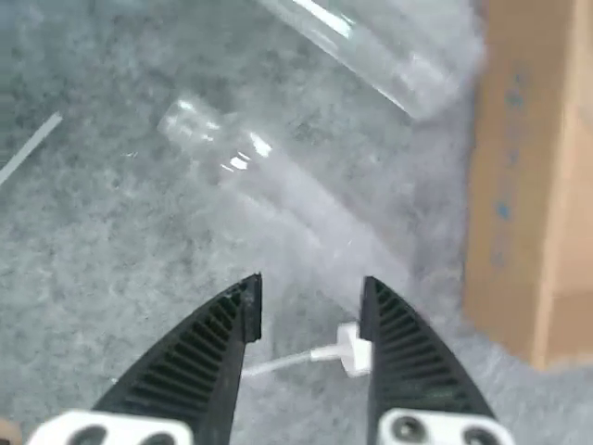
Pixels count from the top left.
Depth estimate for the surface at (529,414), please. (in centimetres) 25.6 centimetres
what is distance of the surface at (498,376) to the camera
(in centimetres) 24.4 centimetres
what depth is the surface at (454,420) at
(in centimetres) 7.6 centimetres
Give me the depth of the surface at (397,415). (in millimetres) 77 millimetres
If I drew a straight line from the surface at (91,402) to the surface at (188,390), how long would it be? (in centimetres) 13.5 centimetres
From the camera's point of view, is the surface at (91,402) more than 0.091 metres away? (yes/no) Yes
